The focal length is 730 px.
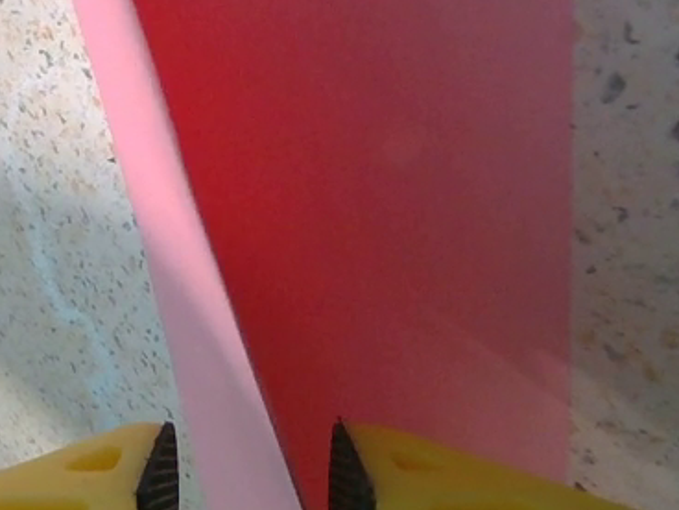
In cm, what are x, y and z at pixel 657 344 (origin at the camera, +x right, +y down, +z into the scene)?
(3.7, 1.0, 9.1)

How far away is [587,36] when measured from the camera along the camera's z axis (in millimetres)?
79

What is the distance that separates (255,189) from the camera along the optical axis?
122 mm

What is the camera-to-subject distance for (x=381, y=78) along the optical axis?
97 mm

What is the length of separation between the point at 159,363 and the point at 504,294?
0.115m

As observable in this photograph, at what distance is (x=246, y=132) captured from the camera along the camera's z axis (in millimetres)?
117

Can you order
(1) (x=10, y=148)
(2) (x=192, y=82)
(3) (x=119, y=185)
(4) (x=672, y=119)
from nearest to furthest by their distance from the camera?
(4) (x=672, y=119) < (2) (x=192, y=82) < (3) (x=119, y=185) < (1) (x=10, y=148)

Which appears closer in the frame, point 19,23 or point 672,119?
point 672,119

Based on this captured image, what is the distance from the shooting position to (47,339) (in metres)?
0.247

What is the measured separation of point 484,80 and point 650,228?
0.025 metres

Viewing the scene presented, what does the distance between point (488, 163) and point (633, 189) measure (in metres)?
0.017

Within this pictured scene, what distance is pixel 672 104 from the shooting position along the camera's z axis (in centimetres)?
7.7

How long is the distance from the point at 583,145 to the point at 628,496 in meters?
0.049

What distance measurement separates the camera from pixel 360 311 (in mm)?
117

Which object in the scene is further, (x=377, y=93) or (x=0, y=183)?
(x=0, y=183)

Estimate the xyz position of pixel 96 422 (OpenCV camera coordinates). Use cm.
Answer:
(-8.4, 5.8, 24.6)

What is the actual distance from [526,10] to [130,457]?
0.216 ft

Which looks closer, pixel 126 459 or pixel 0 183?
pixel 126 459

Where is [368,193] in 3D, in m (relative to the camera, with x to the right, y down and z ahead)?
(0.004, -0.009, 0.106)

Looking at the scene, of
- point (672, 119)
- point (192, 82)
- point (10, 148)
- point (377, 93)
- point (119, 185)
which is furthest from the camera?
point (10, 148)

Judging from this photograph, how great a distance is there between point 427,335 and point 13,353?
0.753 feet

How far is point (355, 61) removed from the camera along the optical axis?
0.098 m

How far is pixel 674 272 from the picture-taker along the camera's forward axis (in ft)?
0.281
